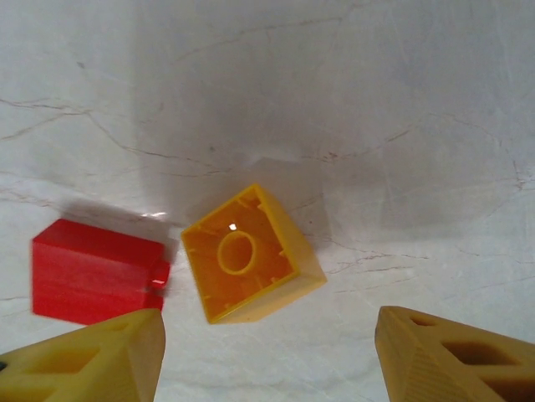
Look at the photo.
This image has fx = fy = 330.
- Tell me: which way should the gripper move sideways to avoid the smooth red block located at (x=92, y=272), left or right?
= right
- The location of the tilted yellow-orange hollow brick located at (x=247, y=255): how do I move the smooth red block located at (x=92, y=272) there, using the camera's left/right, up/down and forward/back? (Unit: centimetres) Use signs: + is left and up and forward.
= (-5.1, 0.6, -0.3)
